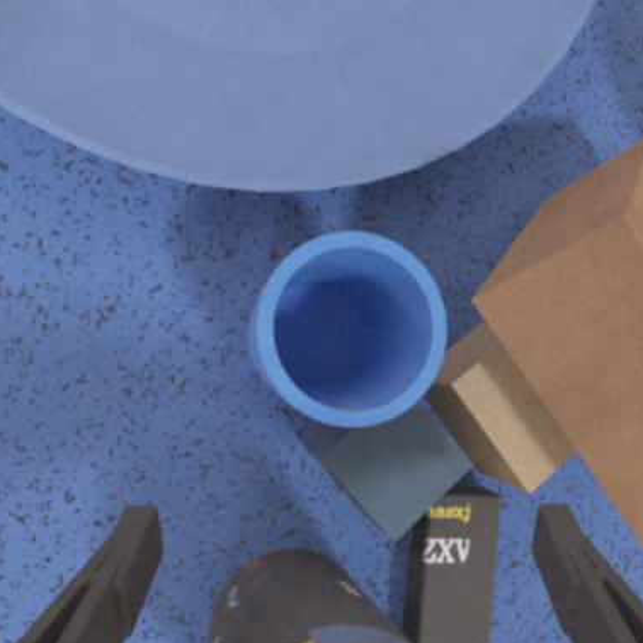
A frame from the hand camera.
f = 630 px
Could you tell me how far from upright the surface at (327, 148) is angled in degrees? 61°.
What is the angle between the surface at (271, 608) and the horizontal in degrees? 87°.
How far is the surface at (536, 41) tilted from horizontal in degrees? 32°.
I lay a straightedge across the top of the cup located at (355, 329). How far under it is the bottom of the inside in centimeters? 5.9 cm.
